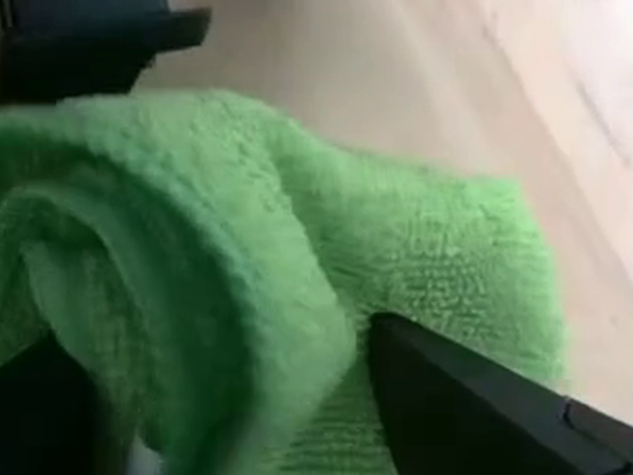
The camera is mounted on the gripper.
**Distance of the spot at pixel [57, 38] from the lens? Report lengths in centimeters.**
About 8.3 cm from the camera.

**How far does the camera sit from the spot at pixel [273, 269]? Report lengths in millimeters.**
Somewhere near 83 mm.

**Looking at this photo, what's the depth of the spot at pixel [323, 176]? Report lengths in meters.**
The spot at pixel [323, 176] sits about 0.098 m away.

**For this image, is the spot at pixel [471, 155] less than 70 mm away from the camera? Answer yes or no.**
no

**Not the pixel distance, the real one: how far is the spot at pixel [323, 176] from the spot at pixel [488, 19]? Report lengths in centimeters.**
It's about 9.1 cm.

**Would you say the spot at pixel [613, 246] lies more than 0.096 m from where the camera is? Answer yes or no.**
yes

